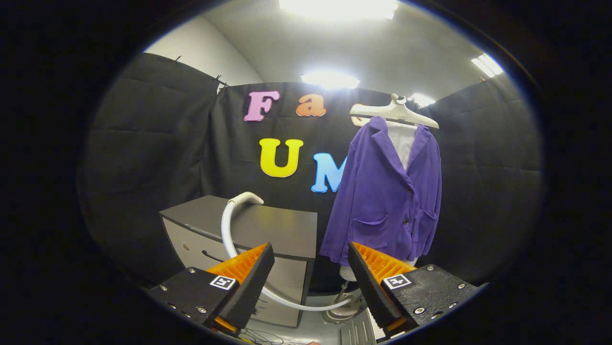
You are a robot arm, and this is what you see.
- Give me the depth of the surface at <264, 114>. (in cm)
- 104.7 cm
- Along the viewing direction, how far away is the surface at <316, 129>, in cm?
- 104.8 cm
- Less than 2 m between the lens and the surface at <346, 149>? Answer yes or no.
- Yes
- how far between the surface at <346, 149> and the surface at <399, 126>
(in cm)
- 57.7 cm
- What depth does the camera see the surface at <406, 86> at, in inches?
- 79.5 in
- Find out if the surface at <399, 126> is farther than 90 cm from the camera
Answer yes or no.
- No
